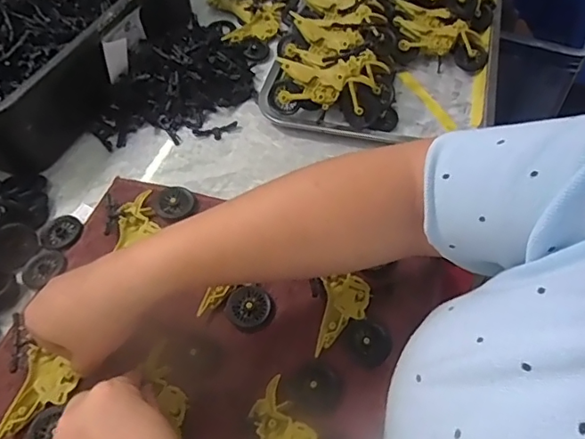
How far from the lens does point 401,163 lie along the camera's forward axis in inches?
13.41

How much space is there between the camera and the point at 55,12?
2.146 feet

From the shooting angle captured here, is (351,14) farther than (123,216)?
Yes

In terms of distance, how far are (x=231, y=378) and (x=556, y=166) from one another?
284mm

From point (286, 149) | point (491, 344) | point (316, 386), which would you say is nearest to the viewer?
point (491, 344)

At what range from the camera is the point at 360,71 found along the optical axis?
1.791 feet

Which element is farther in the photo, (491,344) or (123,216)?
(123,216)

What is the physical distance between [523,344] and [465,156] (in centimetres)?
12.2

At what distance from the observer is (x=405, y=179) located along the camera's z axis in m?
0.339

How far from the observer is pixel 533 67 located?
2.664 ft

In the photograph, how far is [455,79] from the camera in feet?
2.012

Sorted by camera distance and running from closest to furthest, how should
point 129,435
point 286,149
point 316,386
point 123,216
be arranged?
point 129,435
point 316,386
point 123,216
point 286,149

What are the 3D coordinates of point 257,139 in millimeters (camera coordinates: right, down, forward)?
(-37, -90, 579)

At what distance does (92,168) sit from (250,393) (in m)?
0.307

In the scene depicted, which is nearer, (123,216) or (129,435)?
(129,435)

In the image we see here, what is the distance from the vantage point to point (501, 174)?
29.0 cm

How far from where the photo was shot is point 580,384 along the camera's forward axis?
0.209 metres

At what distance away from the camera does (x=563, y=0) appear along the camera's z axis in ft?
3.827

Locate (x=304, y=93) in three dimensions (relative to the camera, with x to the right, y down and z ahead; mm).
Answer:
(15, -138, 558)

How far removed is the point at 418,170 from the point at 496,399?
155mm

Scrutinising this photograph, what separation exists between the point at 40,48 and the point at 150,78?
14.1 cm

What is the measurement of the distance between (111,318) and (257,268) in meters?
0.095

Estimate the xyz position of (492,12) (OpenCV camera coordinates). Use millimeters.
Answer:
(263, -273, 648)
